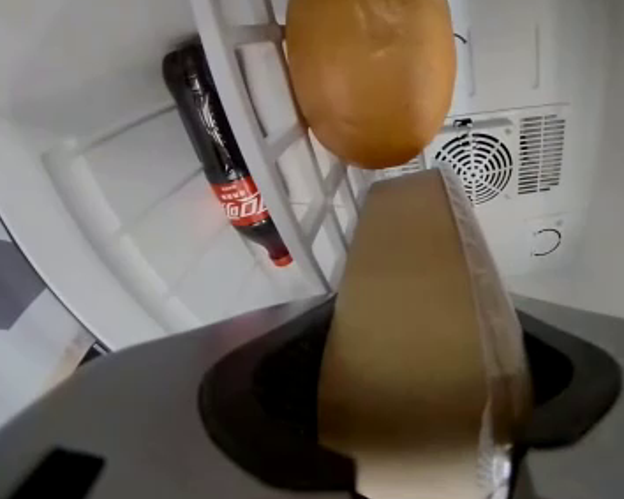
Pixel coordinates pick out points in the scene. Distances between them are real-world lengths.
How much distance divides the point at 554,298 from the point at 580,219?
10.4cm

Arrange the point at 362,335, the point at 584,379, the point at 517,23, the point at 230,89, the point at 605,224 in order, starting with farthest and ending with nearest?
the point at 605,224 > the point at 517,23 > the point at 362,335 > the point at 230,89 > the point at 584,379

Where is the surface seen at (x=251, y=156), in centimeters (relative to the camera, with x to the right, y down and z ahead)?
(-1.9, -2.6, 7.7)

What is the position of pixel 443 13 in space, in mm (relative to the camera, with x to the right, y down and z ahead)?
(41, -81, 60)

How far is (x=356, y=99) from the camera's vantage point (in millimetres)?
66

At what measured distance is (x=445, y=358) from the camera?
0.068 meters

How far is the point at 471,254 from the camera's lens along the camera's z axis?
0.263ft

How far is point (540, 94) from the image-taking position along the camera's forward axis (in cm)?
14.2

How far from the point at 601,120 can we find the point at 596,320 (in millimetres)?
236

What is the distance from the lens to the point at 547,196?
0.205 meters

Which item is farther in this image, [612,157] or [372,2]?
[612,157]

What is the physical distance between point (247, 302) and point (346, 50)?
318mm

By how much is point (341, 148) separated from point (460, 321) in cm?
6.7

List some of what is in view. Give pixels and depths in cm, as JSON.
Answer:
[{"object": "tan container", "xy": [411, 335], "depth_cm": 7.7}]

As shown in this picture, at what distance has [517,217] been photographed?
232 millimetres

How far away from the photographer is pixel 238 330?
92mm

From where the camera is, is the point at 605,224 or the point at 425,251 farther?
the point at 605,224

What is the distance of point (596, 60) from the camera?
0.319ft
